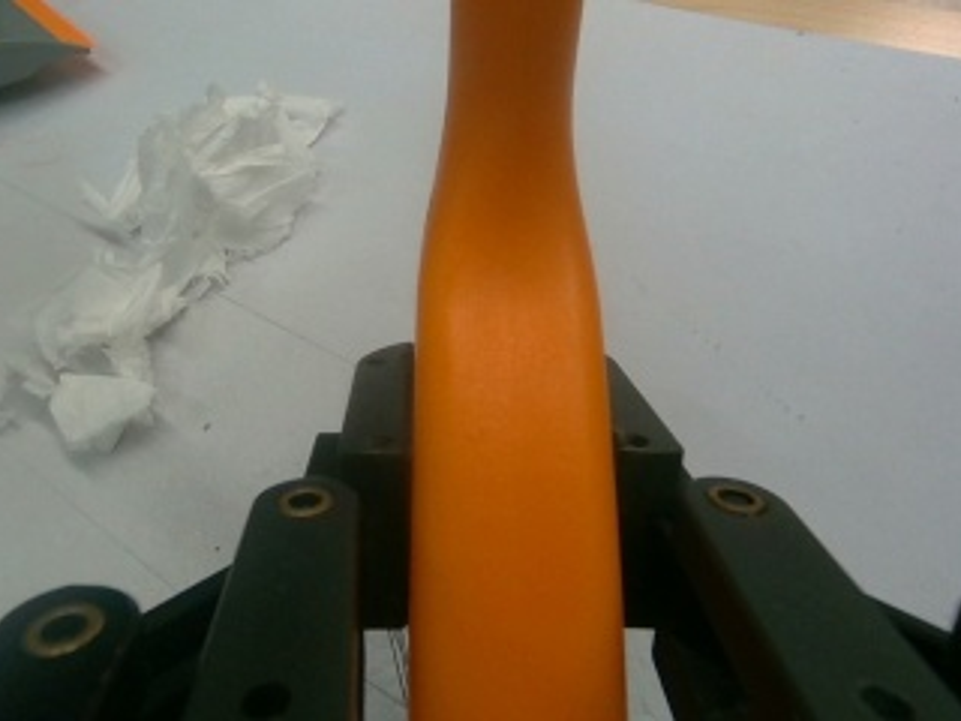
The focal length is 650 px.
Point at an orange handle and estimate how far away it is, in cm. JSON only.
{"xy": [515, 536], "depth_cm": 7.0}
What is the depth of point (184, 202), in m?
0.247
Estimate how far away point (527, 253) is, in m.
0.086
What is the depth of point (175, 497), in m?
0.205
